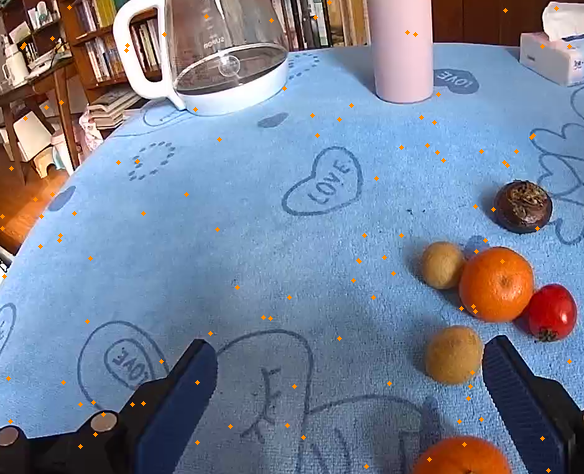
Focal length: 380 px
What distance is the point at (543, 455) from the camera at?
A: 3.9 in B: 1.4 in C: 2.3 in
C
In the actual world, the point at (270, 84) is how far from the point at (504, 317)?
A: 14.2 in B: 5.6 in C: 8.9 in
A
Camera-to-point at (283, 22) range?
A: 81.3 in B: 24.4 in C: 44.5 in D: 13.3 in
C
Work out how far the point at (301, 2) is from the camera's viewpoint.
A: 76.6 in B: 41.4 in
B
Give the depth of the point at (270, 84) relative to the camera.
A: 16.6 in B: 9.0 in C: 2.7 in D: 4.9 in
A
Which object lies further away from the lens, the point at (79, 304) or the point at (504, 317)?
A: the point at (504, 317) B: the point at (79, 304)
B
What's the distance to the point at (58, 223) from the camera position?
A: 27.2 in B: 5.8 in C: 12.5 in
C
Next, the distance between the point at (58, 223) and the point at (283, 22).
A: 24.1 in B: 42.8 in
B
